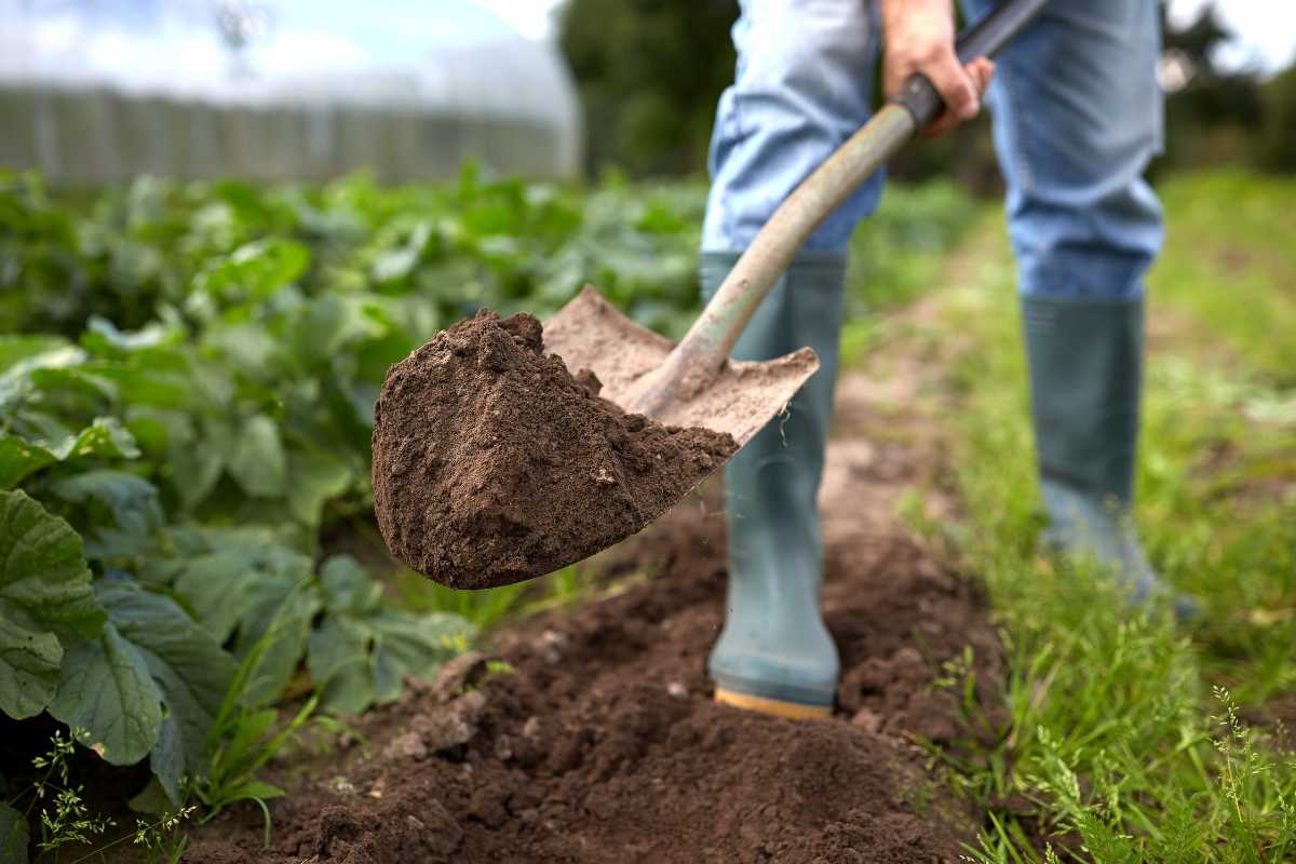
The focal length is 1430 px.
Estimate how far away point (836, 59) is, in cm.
104.7
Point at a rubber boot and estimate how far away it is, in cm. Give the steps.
Pixel: (783, 508)
Endpoints: (771, 710), (802, 252)
Apparent span = √((802 − 771)² + (710 − 252)²) = 459 px
Real span ≈ 34.4 cm
Depth = focal length × real span ÷ apparent span = 1430 × 34.4 ÷ 459 = 107.2 cm
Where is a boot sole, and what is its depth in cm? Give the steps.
Pixel: (772, 706)
Endpoints: (715, 696), (831, 715)
Apparent span = √((831 − 715)² + (715 − 696)²) = 118 px
Real span ≈ 8.6 cm
Depth = focal length × real span ÷ apparent span = 1430 × 8.6 ÷ 118 = 104.2 cm
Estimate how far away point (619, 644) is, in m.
1.17
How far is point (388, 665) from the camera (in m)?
1.11
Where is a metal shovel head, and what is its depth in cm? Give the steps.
Pixel: (646, 350)
Endpoints: (544, 329), (785, 404)
Apparent span = √((785 − 544)² + (404 − 329)²) = 252 px
Real span ≈ 18.6 cm
Depth = focal length × real span ÷ apparent span = 1430 × 18.6 ÷ 252 = 105.5 cm
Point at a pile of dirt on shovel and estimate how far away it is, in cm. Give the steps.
Pixel: (516, 459)
Endpoints: (374, 446), (720, 463)
Apparent span = √((720 − 374)² + (463 − 446)²) = 346 px
Real span ≈ 21.6 cm
Depth = focal length × real span ÷ apparent span = 1430 × 21.6 ÷ 346 = 89.3 cm
